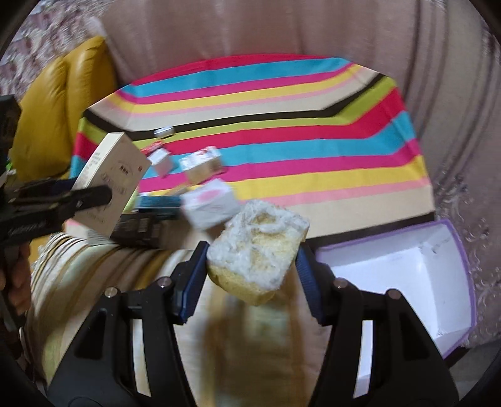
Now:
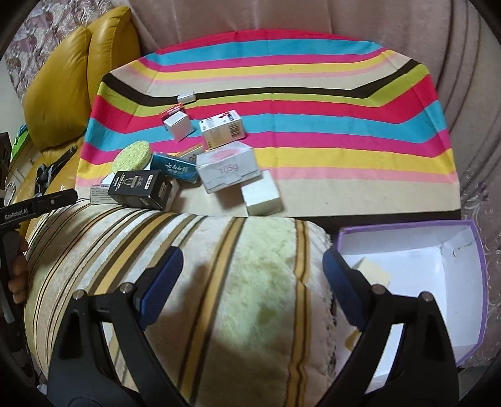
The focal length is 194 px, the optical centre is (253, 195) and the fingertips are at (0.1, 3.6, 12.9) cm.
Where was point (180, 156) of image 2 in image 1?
[167, 196]
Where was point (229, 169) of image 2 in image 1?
[215, 209]
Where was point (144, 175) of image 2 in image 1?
[137, 218]
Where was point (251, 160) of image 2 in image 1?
[233, 199]
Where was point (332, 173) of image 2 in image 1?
[307, 198]
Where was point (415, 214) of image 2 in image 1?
[389, 224]
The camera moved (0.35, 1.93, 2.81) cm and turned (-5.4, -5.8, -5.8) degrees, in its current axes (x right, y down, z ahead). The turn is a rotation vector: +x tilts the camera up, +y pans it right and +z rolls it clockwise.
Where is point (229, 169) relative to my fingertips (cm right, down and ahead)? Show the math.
Match in image 1: (215, 209)
Lens distortion: small
Without the rotation = (215, 209) rotated by (5.4, 5.8, 5.8) degrees = (235, 188)
Disparity in y = 188 - 169 = 19 px
Pixels from centre = 188 - 195 = -7 px
Depth = (focal length · move down - pixels from centre · move ahead) / disparity = (194 · 1.93 - (-7) · 2.81) / 19 = (374.42 - (-19.67)) / 19 = 394.09 / 19 = 20.7 cm
Right of the camera = (x - centre x) · depth / focal length = (229 - 253) · 20.7 / 194 = -2.6 cm
Down from the camera = (y - centre y) · depth / focal length = (169 - 195) · 20.7 / 194 = -2.8 cm
From the fingertips = (right, down, depth) - fingertips = (-2.6, -2.8, 20.7) - (0.1, 3.6, 12.9) = (-2.7, -6.4, 7.8) cm
If I closed now, would that point be between the fingertips? no
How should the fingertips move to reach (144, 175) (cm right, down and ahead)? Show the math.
Match in image 1: (137, 218)
Lens distortion: too large to triangulate
Depth ≈ 20.9 cm
Right of the camera ≈ -13.3 cm
Down from the camera ≈ -2.4 cm
From the fingertips = (right, down, depth) - fingertips = (-13.3, -2.4, 20.9) - (0.1, 3.6, 12.9) = (-13.4, -6.0, 8.0) cm
If I closed now, would that point be between the fingertips? no
